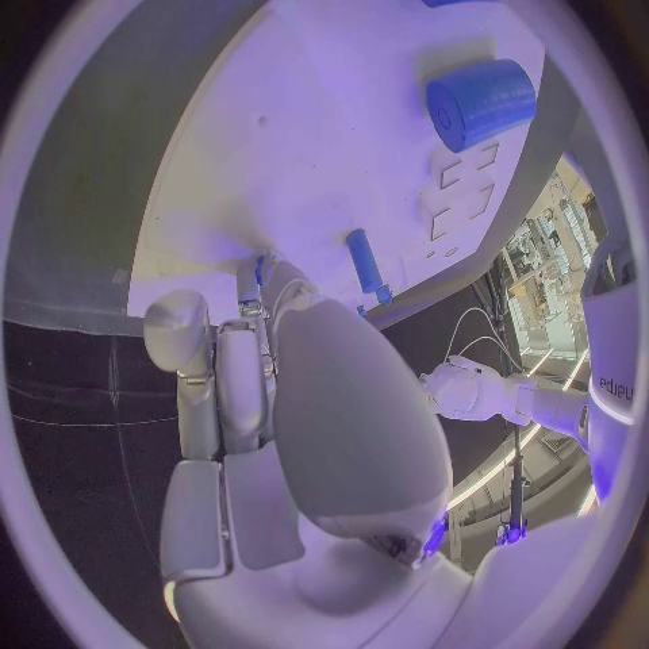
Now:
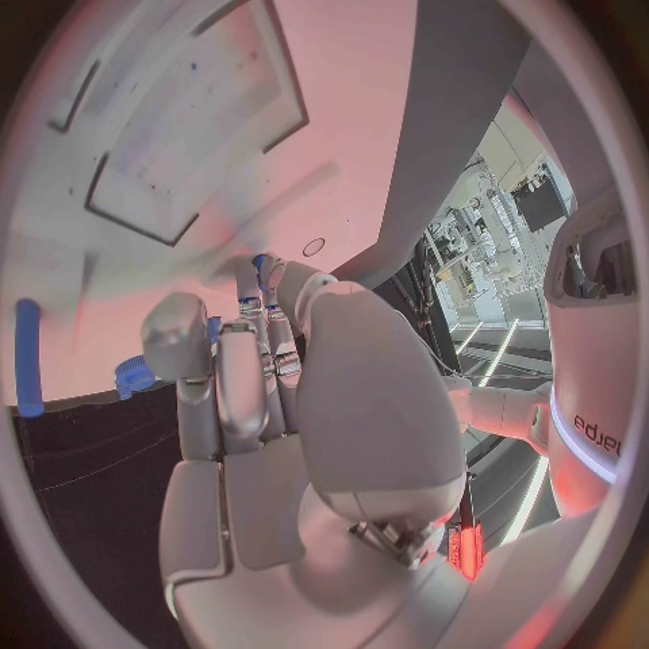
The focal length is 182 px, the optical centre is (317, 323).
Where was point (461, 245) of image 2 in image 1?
[536, 259]
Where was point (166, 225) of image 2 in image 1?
[436, 231]
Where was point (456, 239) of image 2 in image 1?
[530, 252]
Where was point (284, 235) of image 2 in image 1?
[443, 243]
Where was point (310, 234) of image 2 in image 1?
[450, 244]
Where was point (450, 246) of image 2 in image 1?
[525, 259]
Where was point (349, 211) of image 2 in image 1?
[469, 234]
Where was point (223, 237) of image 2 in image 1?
[426, 239]
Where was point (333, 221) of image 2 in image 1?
[461, 238]
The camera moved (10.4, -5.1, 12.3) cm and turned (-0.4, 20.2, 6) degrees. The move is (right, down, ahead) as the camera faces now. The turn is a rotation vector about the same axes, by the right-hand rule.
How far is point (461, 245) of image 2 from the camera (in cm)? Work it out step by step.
In image 1: (536, 259)
Lens distortion: too large to triangulate
Depth by eye ≈ 241.0 cm
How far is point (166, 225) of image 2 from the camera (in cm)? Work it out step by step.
In image 1: (436, 231)
Lens distortion: too large to triangulate
Depth by eye ≈ 5.0 cm
